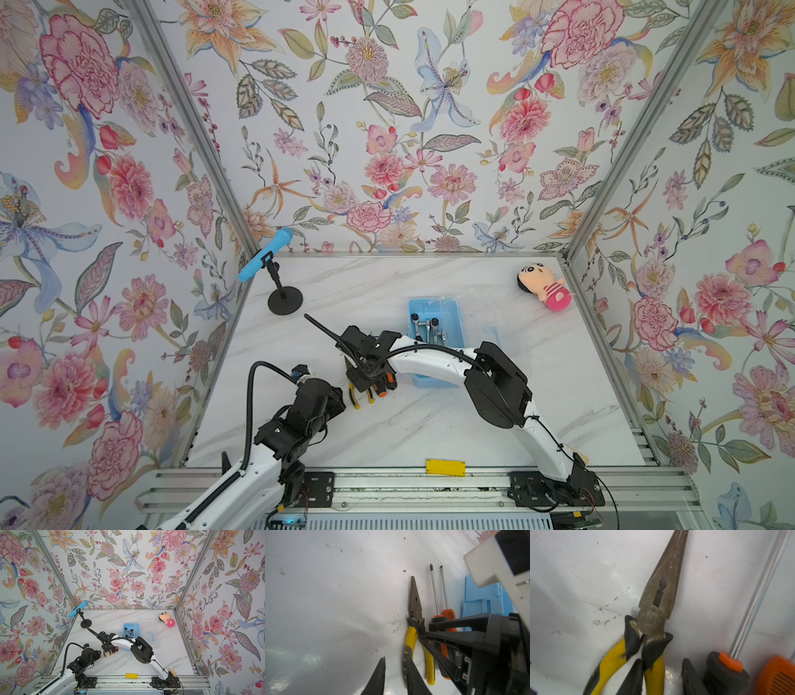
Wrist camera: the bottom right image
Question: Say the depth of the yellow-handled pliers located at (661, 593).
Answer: roughly 83 mm

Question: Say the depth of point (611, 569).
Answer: roughly 93 mm

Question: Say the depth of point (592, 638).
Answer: roughly 109 mm

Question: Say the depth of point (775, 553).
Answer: roughly 81 mm

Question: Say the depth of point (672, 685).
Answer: roughly 112 mm

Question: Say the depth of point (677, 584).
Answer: roughly 83 mm

